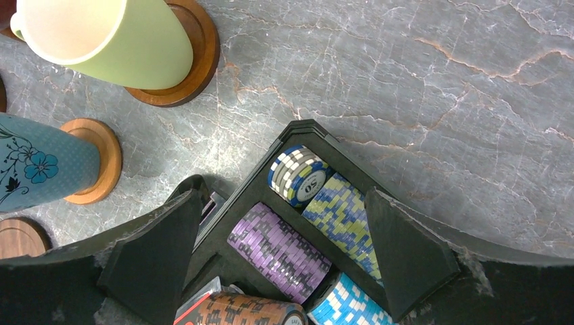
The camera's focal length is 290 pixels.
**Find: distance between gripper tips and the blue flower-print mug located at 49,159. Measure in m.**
Something like 0.205 metres.

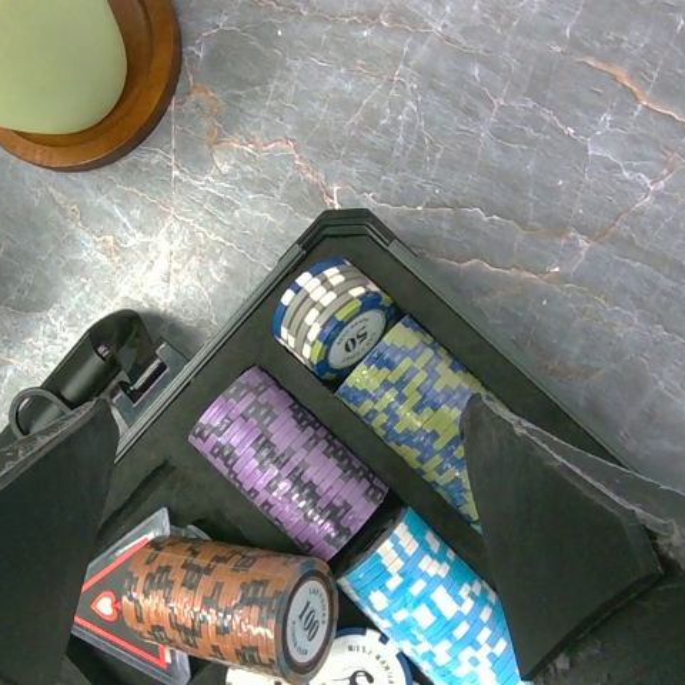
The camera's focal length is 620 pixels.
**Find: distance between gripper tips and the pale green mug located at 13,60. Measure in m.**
Something like 0.159 metres.

